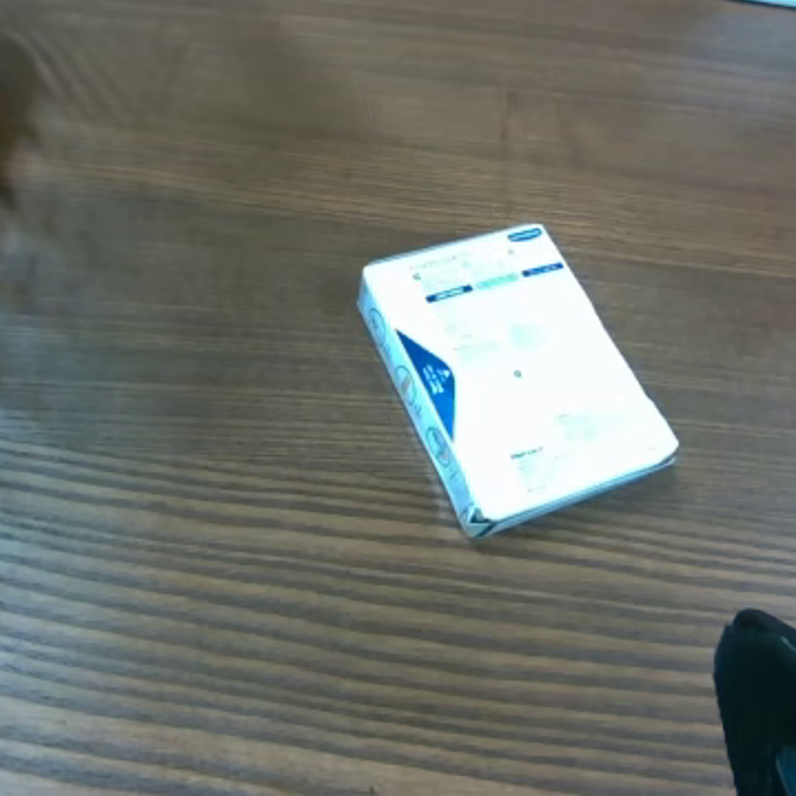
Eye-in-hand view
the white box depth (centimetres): 24.9
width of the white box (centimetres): 8.0
